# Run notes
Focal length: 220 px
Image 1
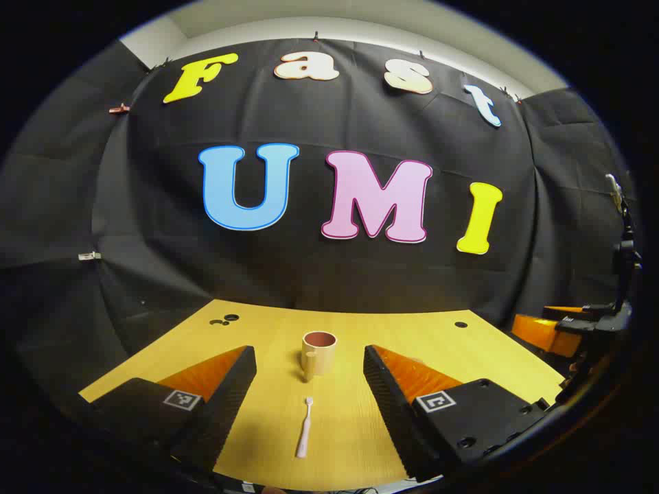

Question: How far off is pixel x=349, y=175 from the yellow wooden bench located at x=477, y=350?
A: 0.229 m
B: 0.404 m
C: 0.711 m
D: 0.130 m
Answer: C

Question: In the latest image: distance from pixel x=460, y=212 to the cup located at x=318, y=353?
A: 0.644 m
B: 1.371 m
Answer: A

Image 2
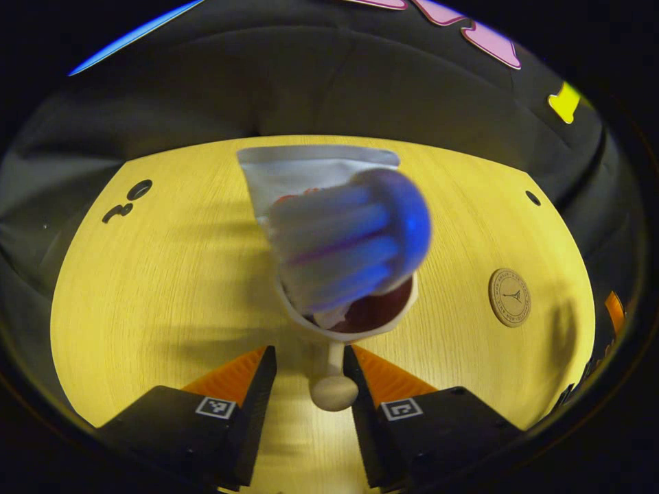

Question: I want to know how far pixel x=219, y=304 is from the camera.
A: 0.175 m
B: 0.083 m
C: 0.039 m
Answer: A

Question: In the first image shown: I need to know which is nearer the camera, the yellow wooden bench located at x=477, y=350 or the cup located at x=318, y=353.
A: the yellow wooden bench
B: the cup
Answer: B

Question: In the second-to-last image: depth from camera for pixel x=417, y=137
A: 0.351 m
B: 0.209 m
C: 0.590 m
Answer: C

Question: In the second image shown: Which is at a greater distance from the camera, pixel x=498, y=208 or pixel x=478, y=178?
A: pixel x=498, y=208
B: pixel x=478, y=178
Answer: B

